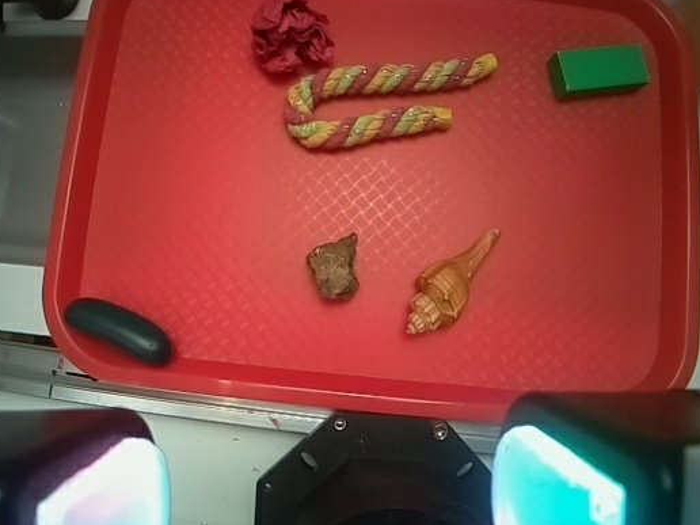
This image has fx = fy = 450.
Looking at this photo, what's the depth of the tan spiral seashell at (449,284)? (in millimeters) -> 264 mm
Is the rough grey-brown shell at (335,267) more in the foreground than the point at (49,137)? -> yep
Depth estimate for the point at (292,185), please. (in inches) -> 11.2 in
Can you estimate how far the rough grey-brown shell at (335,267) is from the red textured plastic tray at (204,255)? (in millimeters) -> 85 mm
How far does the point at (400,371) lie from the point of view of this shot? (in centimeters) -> 27.4 cm
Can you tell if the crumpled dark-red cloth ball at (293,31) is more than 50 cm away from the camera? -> nope
